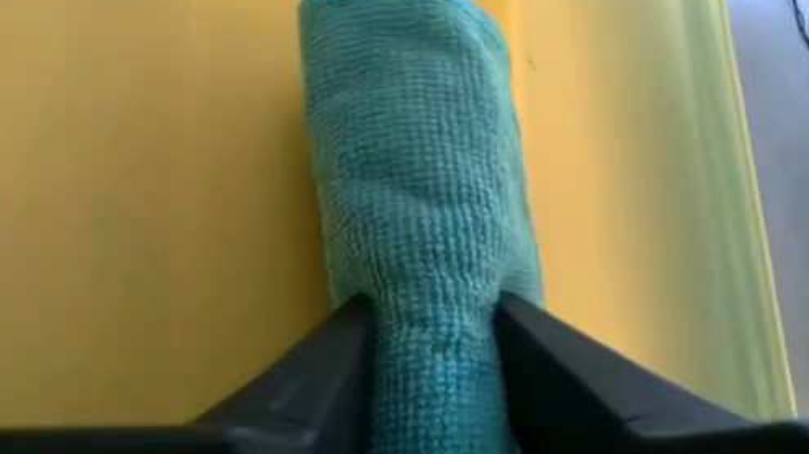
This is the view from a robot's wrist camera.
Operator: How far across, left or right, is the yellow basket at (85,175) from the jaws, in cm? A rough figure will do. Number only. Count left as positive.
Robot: 8
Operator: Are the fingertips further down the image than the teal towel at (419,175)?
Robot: yes
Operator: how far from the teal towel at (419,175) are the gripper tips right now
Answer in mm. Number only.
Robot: 31
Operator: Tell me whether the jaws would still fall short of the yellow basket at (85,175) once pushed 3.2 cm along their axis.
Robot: no
